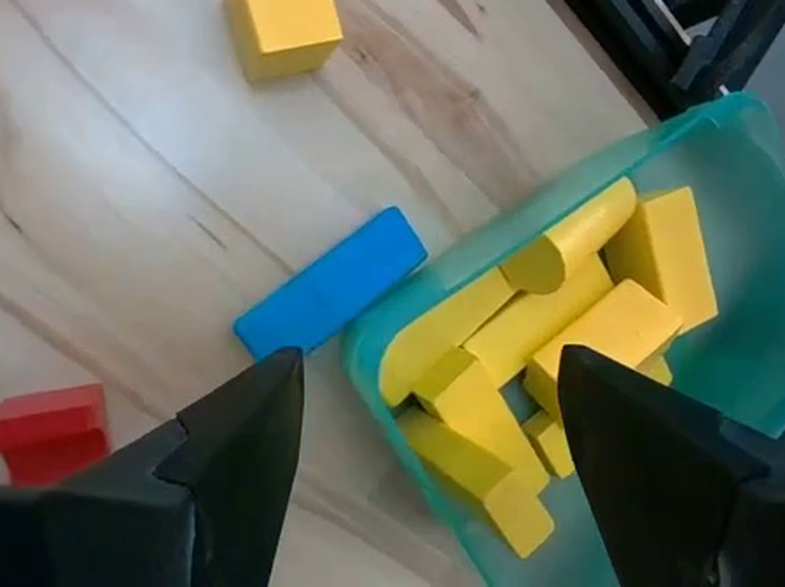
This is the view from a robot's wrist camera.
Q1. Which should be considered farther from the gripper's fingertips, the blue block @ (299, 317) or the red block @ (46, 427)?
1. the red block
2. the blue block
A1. 1

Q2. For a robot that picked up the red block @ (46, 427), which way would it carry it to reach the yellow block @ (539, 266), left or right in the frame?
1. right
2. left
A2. 1

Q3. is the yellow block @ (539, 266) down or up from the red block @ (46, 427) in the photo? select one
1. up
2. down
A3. 1

